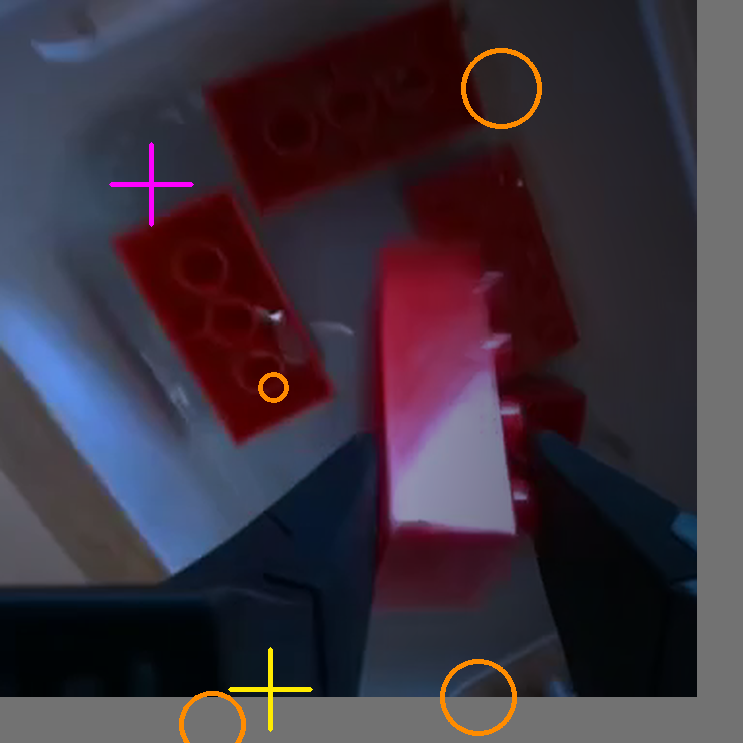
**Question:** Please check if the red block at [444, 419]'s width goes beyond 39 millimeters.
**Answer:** no

